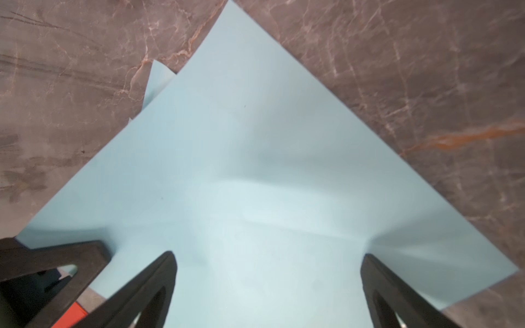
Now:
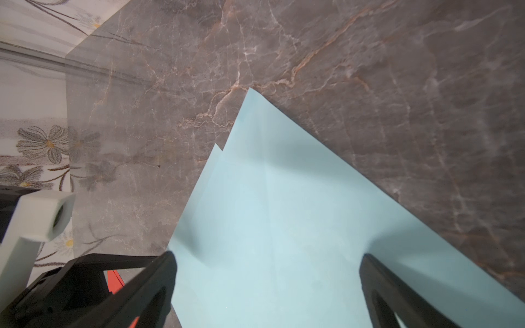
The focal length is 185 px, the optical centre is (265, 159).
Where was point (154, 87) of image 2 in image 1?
[67, 68]
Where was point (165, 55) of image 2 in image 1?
[75, 33]
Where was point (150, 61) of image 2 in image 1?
[60, 41]
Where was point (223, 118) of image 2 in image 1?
[138, 92]
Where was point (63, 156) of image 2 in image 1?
out of view
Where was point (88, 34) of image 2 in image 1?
out of view
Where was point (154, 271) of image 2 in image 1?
on the gripper
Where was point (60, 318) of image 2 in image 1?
out of view
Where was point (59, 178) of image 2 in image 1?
out of view
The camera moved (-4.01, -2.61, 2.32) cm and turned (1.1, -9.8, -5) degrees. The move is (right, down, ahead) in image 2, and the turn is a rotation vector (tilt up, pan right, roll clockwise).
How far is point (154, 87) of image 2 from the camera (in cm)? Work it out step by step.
In image 1: (67, 68)
Lens distortion: small, but non-square pixels can throw off triangulation
Depth: about 20.8 cm
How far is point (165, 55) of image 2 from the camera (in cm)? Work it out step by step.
In image 1: (75, 33)
Lens distortion: small, but non-square pixels can throw off triangulation
Depth: about 19.1 cm
